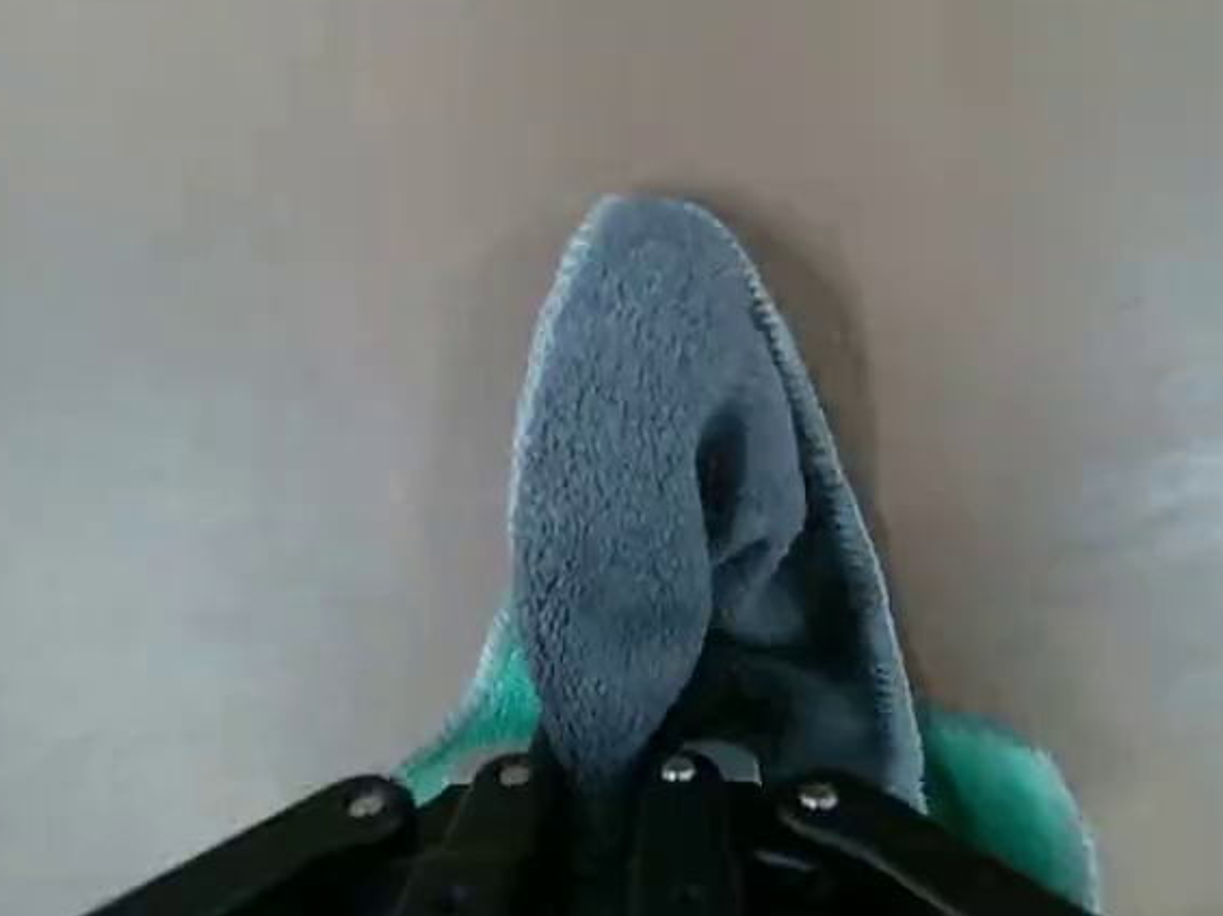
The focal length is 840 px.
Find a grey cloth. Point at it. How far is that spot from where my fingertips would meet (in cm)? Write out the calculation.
Where the fingertips would meet: pixel (623, 697), depth ≈ 15.6 cm
Grey cloth: pixel (702, 596), depth ≈ 12.4 cm
Forward = object depth - fingertip depth = 12.4 - 15.6 = -3.2 cm
Right of the fingertips ≈ 1.3 cm
Down from the fingertips ≈ -2.6 cm
Straight-line distance = √(forward² + right² + down²) = √((-3.2)² + 1.3² + (-2.6)²) = 4.3 cm
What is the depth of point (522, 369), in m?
0.161
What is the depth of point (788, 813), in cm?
10.2
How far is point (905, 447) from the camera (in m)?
0.160
